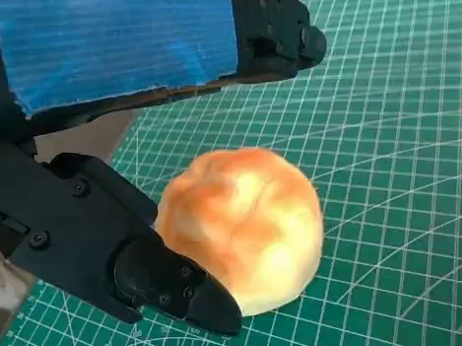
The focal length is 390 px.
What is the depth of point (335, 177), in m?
0.204
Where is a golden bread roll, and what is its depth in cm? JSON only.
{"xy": [241, 213], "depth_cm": 15.2}
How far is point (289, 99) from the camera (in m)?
0.252
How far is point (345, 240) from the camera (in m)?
0.181
